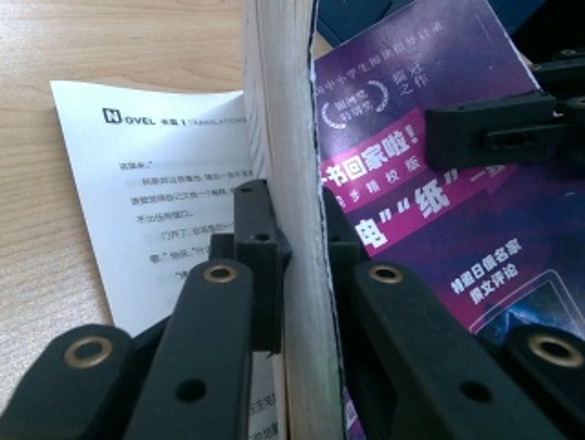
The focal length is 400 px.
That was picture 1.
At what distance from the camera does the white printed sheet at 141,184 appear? 5.2 in
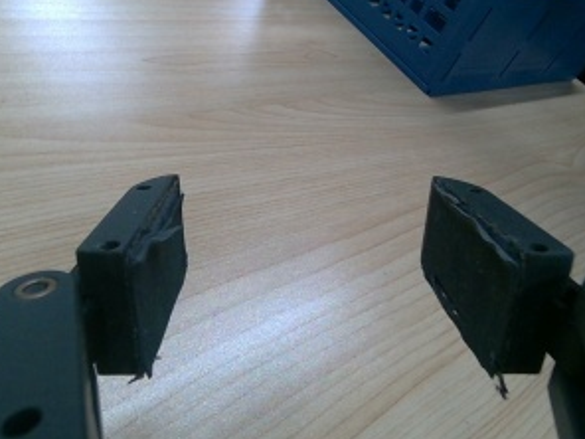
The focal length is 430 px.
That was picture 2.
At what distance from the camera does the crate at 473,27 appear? 12.1 in
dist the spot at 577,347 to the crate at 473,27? 11.6 in
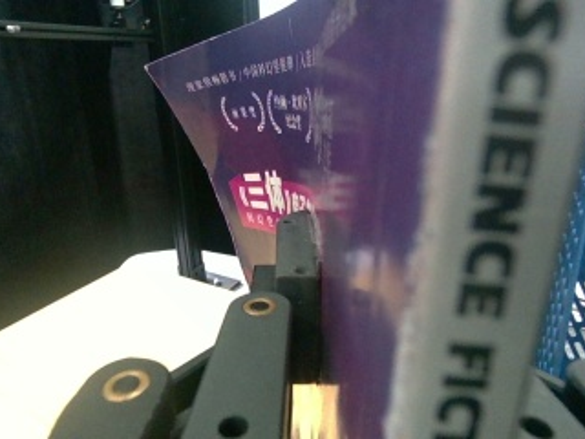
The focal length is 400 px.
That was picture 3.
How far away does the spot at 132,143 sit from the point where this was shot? 58.7 in
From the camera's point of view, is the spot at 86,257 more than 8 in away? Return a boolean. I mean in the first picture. false
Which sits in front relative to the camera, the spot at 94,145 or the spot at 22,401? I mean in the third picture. the spot at 22,401
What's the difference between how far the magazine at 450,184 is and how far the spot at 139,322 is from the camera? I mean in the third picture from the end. 1.7 in
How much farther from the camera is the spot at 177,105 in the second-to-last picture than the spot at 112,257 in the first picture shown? 5.1 in
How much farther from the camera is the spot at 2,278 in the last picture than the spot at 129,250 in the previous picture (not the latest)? 42.8 in
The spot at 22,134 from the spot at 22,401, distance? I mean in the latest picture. 38.5 in
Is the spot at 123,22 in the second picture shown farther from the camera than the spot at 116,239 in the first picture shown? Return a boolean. true
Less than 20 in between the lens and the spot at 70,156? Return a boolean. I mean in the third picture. false
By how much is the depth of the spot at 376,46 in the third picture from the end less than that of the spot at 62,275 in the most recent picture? 46.0 in
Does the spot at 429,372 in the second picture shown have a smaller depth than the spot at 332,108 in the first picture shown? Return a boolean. false
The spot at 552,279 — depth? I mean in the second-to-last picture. 2.9 in
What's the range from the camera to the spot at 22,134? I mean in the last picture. 45.0 in
